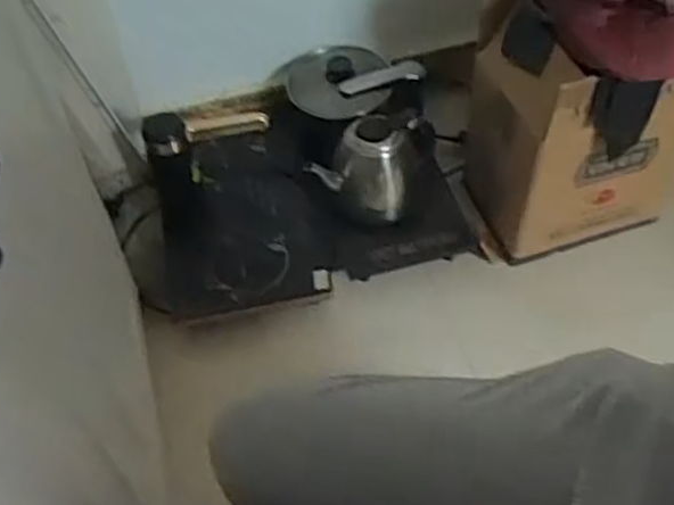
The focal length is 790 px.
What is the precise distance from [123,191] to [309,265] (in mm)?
300

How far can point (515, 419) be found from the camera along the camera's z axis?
474mm

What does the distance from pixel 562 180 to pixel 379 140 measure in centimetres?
26.4

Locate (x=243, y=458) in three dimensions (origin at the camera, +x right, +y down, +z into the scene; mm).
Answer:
(-63, 138, 532)

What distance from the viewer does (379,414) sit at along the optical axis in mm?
506

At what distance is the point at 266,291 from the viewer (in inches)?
45.56

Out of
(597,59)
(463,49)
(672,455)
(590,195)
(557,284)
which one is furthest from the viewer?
(463,49)

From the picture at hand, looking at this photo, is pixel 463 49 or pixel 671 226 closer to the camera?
pixel 671 226

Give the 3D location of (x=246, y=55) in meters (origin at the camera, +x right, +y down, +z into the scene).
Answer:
(-0.200, -0.436, 1.754)

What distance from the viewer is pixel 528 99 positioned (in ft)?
3.569

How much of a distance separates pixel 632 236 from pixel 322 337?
53.2 cm

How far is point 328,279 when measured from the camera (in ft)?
3.772

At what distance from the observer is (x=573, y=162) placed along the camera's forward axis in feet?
3.536

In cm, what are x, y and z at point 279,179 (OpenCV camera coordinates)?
(-9.2, -11.7, 126.6)

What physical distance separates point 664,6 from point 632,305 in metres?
0.577

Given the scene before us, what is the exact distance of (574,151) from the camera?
3.481ft

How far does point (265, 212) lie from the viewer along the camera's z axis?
120.7 centimetres

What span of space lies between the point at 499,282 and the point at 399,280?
172mm

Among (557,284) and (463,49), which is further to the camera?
(463,49)

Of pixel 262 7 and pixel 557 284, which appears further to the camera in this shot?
pixel 262 7

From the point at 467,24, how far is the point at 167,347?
2.647ft

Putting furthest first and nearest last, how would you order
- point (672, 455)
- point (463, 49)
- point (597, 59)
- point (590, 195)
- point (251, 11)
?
1. point (251, 11)
2. point (463, 49)
3. point (590, 195)
4. point (597, 59)
5. point (672, 455)

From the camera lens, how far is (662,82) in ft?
3.141
